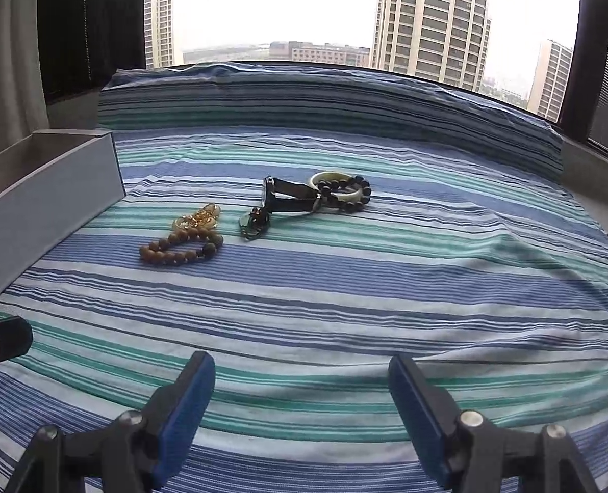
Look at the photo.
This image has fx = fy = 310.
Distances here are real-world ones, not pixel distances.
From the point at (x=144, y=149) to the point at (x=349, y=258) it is 48 cm.
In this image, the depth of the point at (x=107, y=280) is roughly 27 cm.
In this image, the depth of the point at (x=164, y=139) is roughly 59 cm.
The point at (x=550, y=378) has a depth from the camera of 20 cm.
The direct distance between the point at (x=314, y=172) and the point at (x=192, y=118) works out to 38 cm.
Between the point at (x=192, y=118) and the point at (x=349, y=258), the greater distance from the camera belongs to the point at (x=192, y=118).
